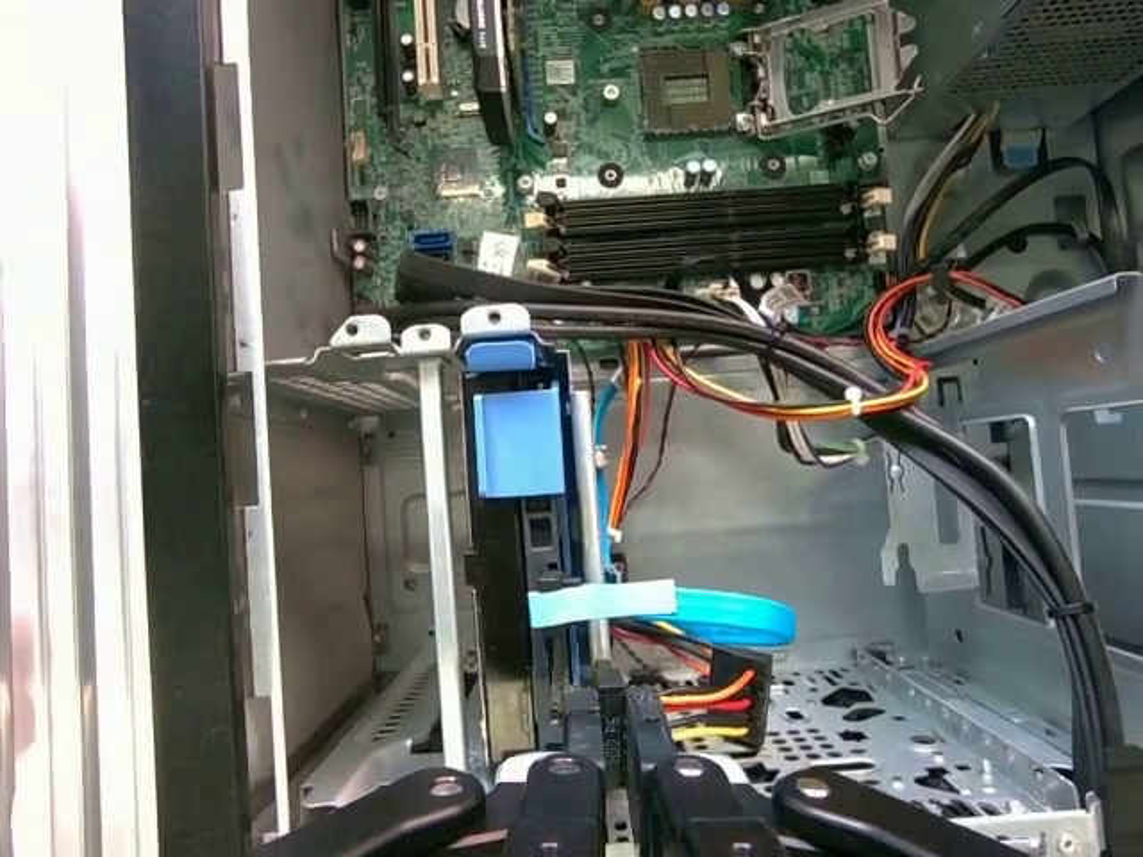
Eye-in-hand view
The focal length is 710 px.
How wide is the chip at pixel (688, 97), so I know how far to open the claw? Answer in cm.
4 cm.
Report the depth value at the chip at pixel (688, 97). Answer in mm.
323 mm.
